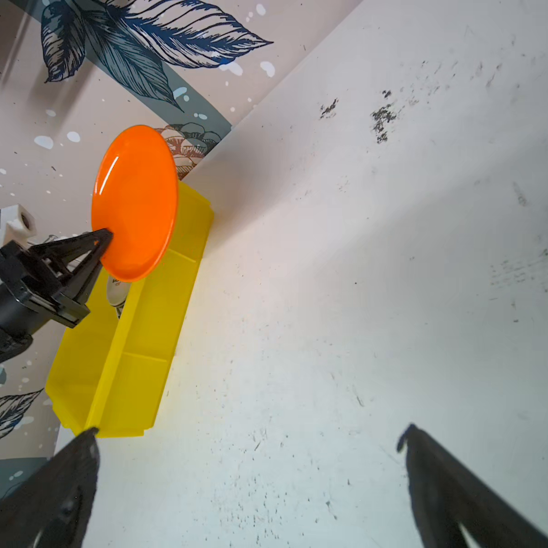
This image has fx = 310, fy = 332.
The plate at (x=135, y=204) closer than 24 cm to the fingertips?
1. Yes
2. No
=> 2. No
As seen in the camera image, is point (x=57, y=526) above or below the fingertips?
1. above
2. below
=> 2. below
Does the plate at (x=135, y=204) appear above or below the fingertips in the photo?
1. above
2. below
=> 1. above
